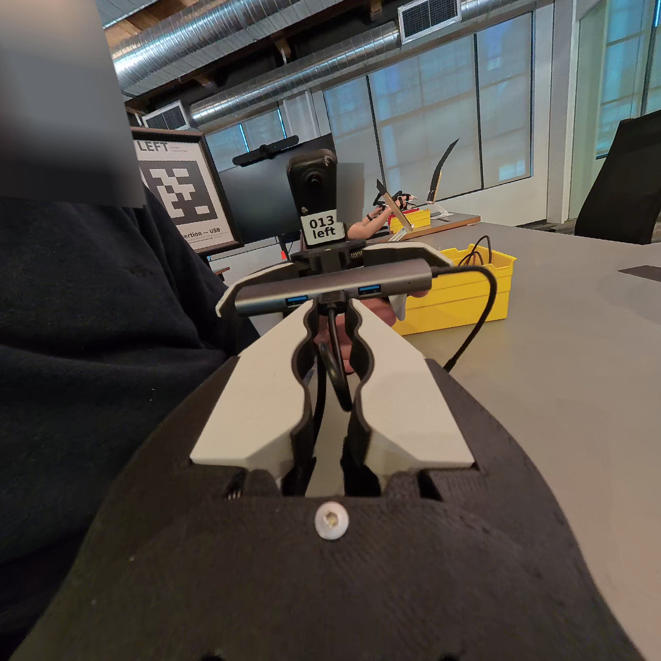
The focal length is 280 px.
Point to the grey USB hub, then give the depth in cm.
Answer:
(332, 286), 15.2 cm

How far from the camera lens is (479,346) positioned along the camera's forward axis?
0.415 m

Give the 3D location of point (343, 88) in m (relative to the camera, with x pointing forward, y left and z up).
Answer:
(4.290, -0.200, 3.741)

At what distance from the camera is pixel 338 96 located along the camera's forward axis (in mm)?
4331

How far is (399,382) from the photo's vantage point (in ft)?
0.277

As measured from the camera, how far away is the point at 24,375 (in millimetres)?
186

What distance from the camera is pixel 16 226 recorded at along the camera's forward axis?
0.688 feet

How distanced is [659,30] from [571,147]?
157.5 cm

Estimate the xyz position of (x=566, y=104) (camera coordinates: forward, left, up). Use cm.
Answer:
(371.3, -316.4, 302.6)

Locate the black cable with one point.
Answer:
[332, 357]

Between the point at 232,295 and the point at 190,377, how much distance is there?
171 millimetres

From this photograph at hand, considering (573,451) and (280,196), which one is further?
(280,196)

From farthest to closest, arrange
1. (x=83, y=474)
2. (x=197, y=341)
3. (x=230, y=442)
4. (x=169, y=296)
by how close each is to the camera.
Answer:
(x=197, y=341) > (x=169, y=296) > (x=83, y=474) > (x=230, y=442)

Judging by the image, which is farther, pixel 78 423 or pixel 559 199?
pixel 559 199

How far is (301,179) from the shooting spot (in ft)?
0.795

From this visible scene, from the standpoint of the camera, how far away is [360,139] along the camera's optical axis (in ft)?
14.845

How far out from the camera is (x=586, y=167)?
3.986 m

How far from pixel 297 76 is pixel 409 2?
161.8 cm

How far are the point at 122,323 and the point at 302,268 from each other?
17.8 cm
